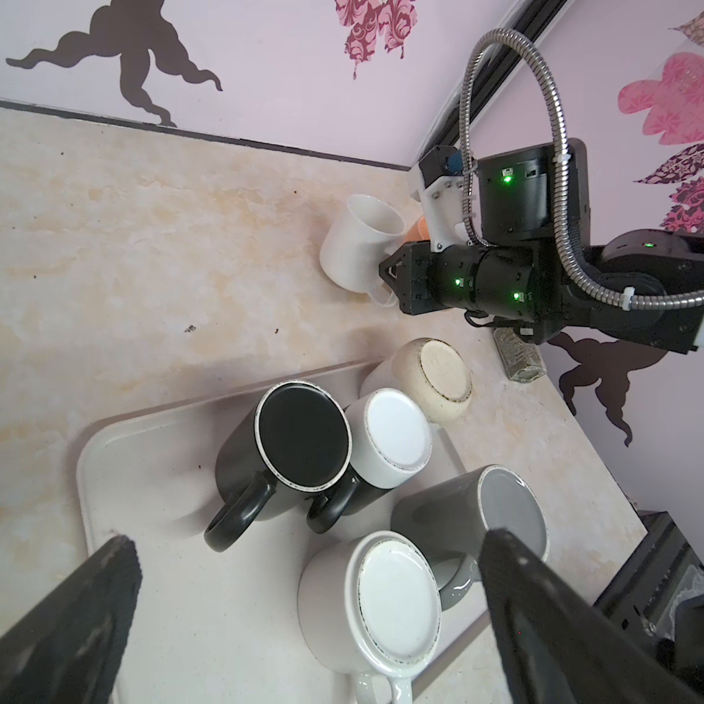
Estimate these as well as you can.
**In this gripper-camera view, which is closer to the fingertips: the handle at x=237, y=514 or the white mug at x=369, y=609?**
The handle.

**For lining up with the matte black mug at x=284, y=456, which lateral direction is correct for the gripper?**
Left.

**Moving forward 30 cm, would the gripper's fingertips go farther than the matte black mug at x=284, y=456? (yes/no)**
Yes.

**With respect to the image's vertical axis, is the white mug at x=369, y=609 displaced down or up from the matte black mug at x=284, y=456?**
Down.

